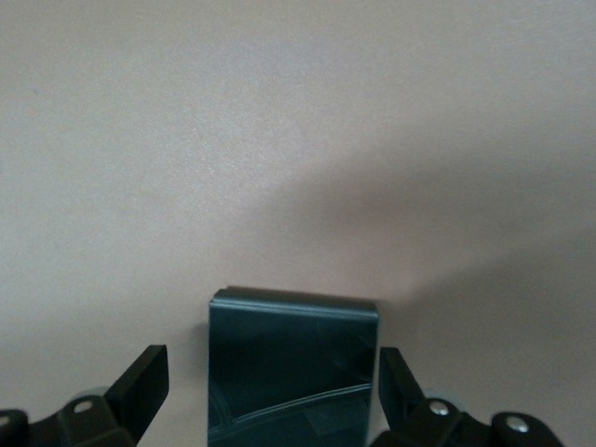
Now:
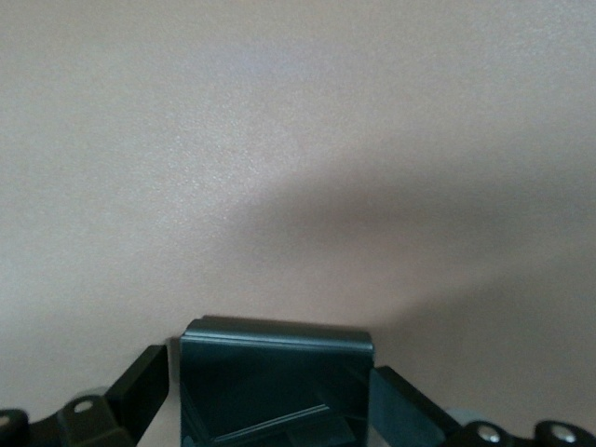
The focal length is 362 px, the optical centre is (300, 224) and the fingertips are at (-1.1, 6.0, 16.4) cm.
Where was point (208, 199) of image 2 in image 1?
[222, 184]
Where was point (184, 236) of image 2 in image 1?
[203, 217]
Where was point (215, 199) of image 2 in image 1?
[229, 184]
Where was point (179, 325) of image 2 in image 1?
[201, 297]
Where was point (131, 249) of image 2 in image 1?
[157, 230]
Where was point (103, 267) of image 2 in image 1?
[133, 247]
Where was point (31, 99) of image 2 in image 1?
[65, 99]
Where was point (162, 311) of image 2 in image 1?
[185, 285]
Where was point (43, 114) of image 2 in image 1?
[75, 112]
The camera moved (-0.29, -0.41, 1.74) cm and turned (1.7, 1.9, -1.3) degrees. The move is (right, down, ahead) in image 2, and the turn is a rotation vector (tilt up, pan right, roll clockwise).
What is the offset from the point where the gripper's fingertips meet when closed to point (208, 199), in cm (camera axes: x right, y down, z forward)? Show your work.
In image 1: (222, 184)
Lens distortion: small
Corrected for the turn = (222, 184) rotated by (-1.7, -1.9, 1.3) degrees = (210, 193)
Shift in y = 193 - 199 = -6 px, too small to triangulate
Depth ~ 14.4 cm
Right of the camera = (x - centre x) * depth / focal length = (208 - 300) * 14.4 / 362 = -3.7 cm
Down from the camera = (y - centre y) * depth / focal length = (199 - 224) * 14.4 / 362 = -1.0 cm
Offset = (right, down, depth) - fingertips = (-3.7, -1.0, 14.4) - (-1.1, 6.0, 16.4) = (-2.6, -7.0, -2.0) cm
Is that point where the fingertips would close? no
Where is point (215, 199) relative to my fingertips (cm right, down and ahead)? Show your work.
In image 1: (229, 184)
Lens distortion: small
Corrected for the turn = (229, 184) rotated by (-1.7, -1.9, 1.3) degrees = (217, 193)
Shift in y = 193 - 199 = -6 px, too small to triangulate
Depth ~ 14.4 cm
Right of the camera = (x - centre x) * depth / focal length = (215 - 300) * 14.4 / 362 = -3.4 cm
Down from the camera = (y - centre y) * depth / focal length = (199 - 224) * 14.4 / 362 = -1.0 cm
Offset = (right, down, depth) - fingertips = (-3.4, -1.0, 14.4) - (-1.1, 6.0, 16.4) = (-2.3, -7.0, -2.0) cm
Is that point where the fingertips would close? no
